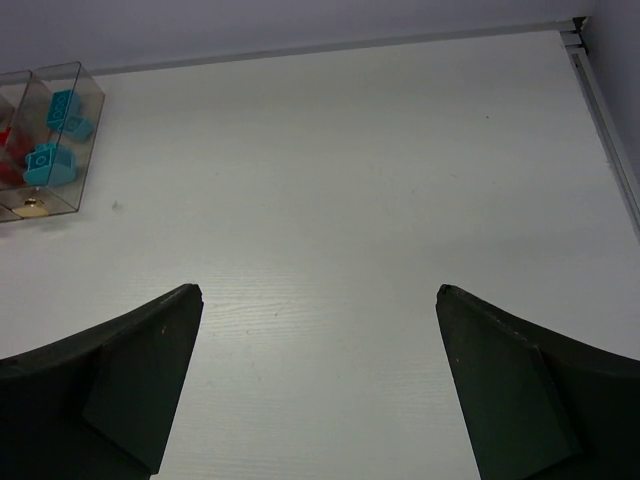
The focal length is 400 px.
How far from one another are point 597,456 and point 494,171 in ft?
1.472

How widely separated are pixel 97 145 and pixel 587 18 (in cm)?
74.0

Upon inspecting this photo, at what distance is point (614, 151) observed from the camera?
0.470m

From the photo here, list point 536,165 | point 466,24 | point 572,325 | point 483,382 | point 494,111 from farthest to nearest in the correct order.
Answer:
point 466,24 → point 494,111 → point 536,165 → point 572,325 → point 483,382

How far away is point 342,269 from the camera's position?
1.438 ft

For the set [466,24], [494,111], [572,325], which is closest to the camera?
[572,325]

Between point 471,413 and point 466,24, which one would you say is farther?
point 466,24

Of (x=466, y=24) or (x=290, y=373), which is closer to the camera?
(x=290, y=373)

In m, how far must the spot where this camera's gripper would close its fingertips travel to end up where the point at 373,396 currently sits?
0.269

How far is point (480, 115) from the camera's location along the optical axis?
50.4 cm

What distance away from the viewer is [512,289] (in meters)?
0.403

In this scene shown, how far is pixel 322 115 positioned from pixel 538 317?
360mm

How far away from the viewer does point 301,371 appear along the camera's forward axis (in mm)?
397

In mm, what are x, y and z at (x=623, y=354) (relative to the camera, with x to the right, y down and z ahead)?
(286, 108, 363)

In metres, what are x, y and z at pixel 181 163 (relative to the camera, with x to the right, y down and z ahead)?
(-0.185, -0.102, 0.538)

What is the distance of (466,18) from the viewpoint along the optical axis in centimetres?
58.0

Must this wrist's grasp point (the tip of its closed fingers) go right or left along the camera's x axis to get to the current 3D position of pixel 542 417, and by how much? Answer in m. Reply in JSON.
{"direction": "right", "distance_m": 0.045}

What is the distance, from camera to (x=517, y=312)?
1.288 ft

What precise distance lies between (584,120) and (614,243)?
0.167 meters

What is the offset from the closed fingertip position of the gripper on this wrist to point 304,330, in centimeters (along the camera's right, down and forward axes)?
(-1.3, 7.6, 26.6)

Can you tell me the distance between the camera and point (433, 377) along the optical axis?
378mm

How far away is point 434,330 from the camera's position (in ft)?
1.301

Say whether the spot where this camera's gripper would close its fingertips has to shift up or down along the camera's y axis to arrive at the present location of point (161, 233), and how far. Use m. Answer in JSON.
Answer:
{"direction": "up", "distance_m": 0.027}

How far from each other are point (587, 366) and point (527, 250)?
15.41 inches

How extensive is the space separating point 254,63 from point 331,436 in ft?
1.724

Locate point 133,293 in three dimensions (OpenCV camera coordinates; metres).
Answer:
(-0.215, 0.065, 0.461)

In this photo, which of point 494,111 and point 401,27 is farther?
point 401,27
